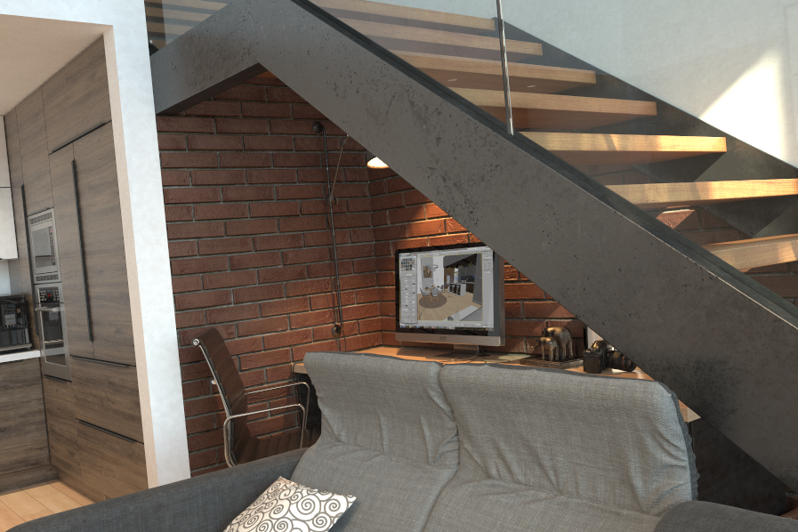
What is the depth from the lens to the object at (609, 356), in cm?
299.1
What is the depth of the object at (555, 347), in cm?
327.2
